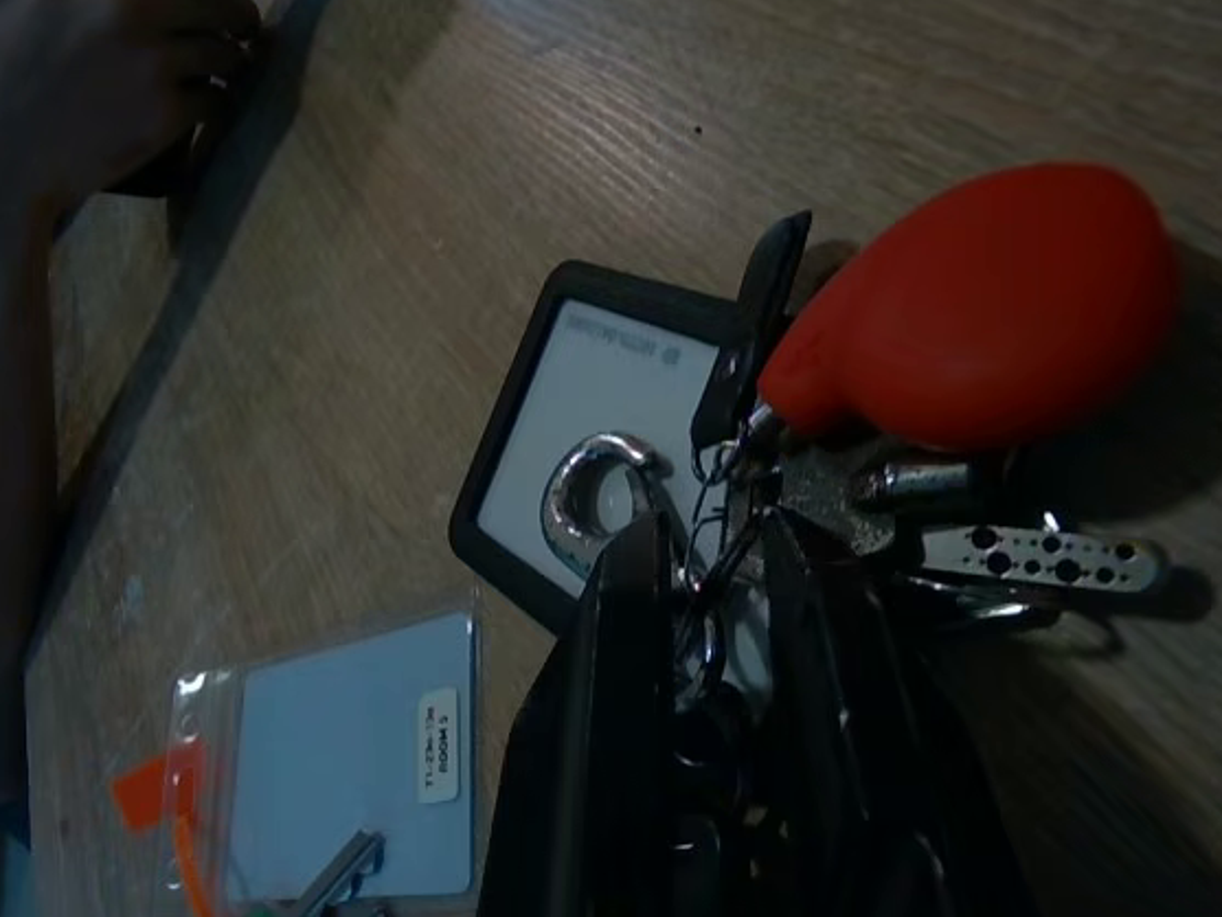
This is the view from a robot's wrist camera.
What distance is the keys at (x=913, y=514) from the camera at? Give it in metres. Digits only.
0.107
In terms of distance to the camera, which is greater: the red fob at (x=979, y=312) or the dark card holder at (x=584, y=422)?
dark card holder
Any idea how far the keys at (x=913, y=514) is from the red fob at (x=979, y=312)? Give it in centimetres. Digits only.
2.8
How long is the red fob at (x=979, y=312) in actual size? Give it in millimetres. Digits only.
48
